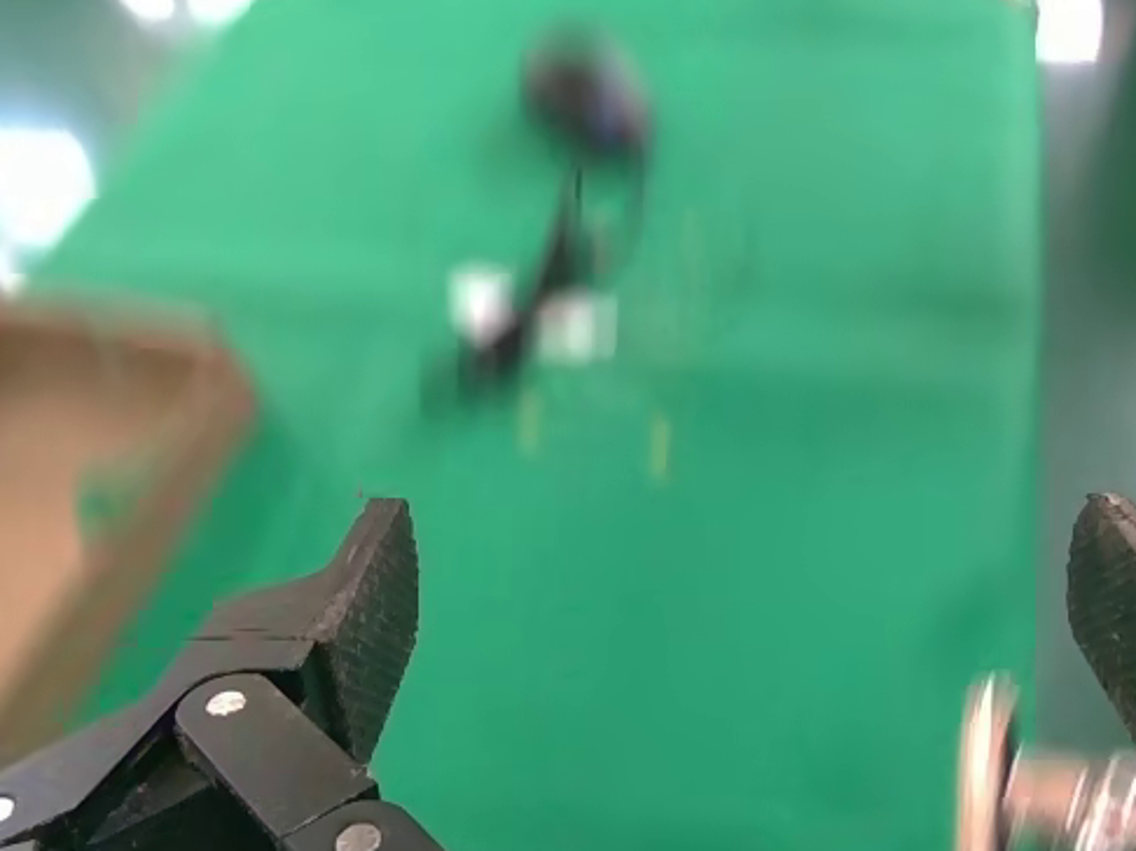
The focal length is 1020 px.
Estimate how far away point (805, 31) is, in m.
0.690
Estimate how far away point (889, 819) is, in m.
0.399
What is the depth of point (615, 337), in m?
0.543
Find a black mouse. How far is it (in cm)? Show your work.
Pixel: (580, 85)
Edges: (524, 98), (643, 98)
Span in the image = 643 - 524 = 119 px
Physical span: about 7.3 cm
Depth = focal length * physical span / span in the image = 1020 * 7.3 / 119 = 62.6 cm
